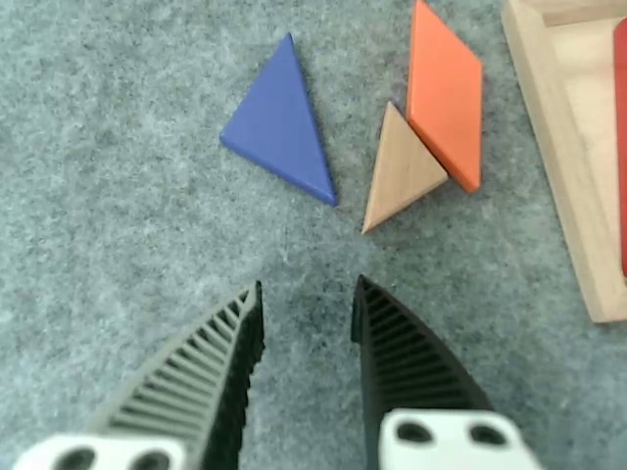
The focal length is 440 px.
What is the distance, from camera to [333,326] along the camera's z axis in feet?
0.504

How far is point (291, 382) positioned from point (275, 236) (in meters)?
0.050

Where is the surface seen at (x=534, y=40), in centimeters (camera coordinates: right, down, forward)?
(8.4, -6.9, 16.3)

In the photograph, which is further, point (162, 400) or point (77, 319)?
point (77, 319)

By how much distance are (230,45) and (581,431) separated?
0.608 feet

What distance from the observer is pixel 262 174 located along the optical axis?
16.2cm

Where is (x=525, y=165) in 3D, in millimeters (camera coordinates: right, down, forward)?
(81, -23, 163)

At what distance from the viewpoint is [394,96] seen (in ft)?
0.562

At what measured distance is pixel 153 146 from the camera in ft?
0.539

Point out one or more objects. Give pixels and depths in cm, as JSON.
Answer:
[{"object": "tan triangle", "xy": [401, 171], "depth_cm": 15.3}, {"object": "orange parallelogram", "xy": [446, 93], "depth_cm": 16.1}]

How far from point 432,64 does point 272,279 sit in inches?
3.82

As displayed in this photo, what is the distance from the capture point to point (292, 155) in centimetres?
15.7

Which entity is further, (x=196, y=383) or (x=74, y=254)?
(x=74, y=254)

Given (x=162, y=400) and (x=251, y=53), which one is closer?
(x=162, y=400)

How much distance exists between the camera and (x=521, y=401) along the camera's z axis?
0.486 ft

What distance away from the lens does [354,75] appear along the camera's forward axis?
0.567ft

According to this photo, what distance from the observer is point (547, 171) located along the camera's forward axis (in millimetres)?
161

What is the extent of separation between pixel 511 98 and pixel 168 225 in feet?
0.444
